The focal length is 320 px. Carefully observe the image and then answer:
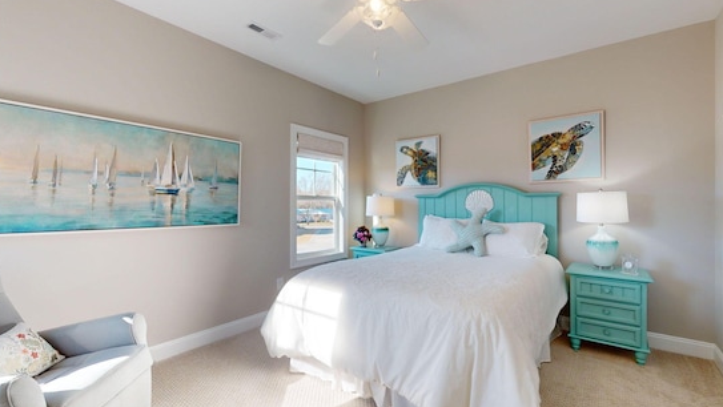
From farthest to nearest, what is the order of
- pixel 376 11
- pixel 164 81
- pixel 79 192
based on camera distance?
pixel 164 81 > pixel 79 192 > pixel 376 11

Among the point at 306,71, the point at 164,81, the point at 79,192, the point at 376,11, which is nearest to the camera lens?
the point at 376,11

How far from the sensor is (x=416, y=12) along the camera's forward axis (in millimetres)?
2462

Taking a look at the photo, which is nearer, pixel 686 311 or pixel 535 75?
pixel 686 311

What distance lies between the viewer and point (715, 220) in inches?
93.2

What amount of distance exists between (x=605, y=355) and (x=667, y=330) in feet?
2.09

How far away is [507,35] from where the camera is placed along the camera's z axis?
2742mm

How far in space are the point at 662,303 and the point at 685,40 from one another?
7.36 feet

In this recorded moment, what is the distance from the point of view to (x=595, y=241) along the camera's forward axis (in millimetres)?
2646

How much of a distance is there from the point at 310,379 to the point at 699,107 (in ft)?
12.4

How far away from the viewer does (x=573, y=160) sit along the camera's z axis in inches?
119

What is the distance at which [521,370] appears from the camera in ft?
4.72

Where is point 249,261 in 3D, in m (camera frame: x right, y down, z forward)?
(-1.13, 0.60, 3.42)

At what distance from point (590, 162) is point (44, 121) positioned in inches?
169

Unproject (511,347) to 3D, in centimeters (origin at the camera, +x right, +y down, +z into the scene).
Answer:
(71, 68, 147)

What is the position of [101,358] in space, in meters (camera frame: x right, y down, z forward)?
(-1.33, 0.80, 1.78)

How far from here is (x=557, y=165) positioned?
311cm

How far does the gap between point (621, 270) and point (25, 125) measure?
448 centimetres

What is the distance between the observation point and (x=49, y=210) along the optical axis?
2.29 meters

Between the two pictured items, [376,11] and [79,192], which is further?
[79,192]

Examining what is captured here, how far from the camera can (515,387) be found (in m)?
1.41

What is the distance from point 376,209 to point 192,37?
257cm
